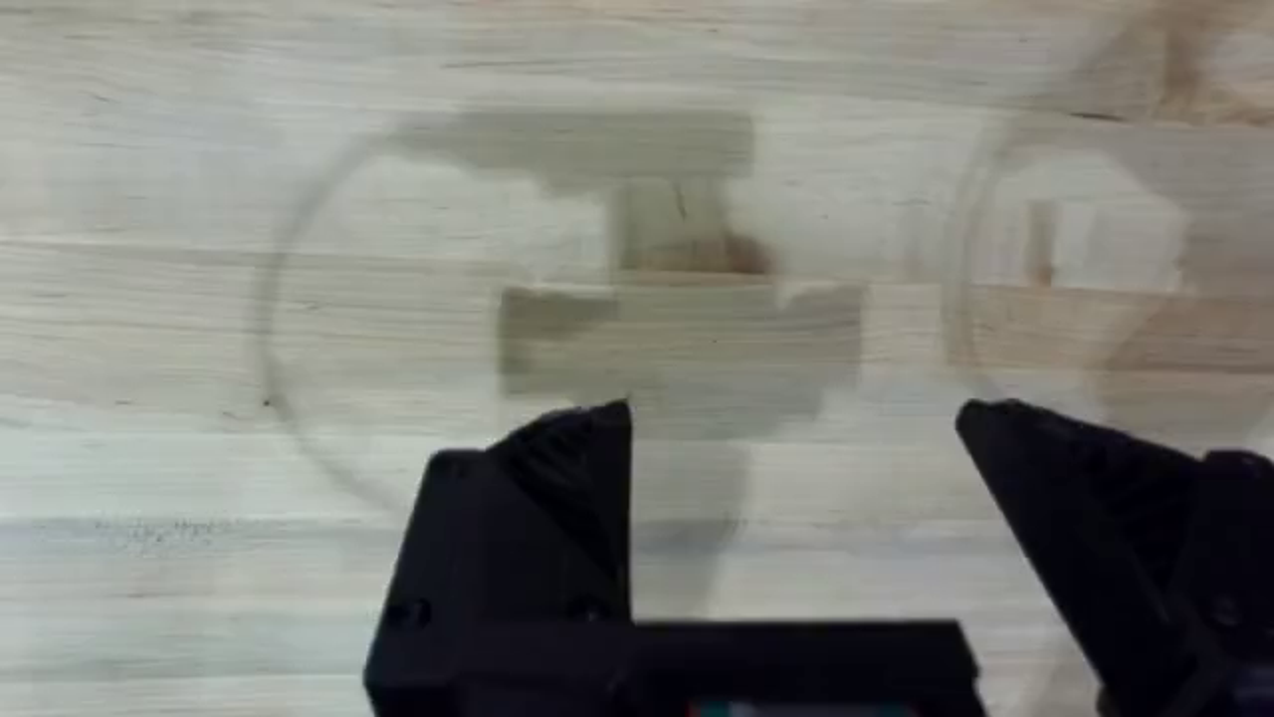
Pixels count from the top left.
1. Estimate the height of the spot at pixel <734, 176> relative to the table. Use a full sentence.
The spot at pixel <734, 176> is 0 mm above the table.
